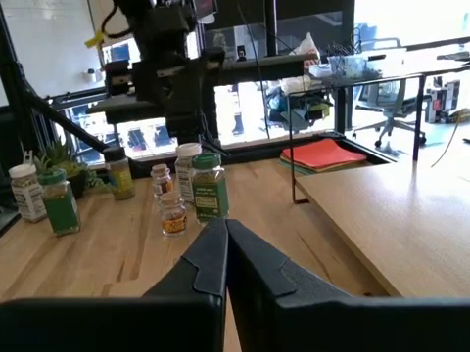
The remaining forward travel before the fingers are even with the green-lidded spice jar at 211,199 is 358 mm.
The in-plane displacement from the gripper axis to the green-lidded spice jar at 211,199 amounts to 11 mm to the right and 149 mm down.
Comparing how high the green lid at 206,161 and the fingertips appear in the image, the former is higher.
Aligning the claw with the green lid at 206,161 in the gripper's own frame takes 3 mm to the right and 91 mm down.
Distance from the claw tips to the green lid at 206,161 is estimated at 385 mm.
